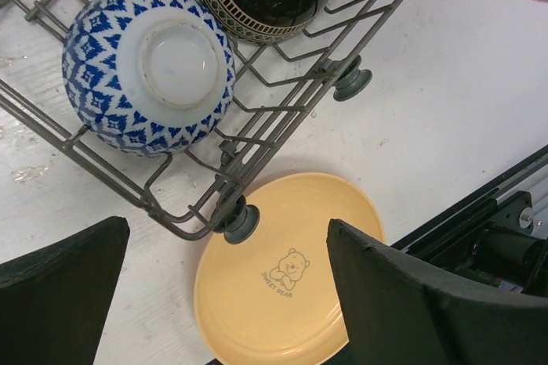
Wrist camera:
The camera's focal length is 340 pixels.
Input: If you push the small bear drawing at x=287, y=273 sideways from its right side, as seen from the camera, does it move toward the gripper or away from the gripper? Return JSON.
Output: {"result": "toward the gripper"}
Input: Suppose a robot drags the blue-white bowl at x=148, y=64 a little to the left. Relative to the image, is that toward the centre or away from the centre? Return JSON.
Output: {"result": "away from the centre"}
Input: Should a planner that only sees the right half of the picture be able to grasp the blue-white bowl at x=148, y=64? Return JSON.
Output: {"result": "no"}
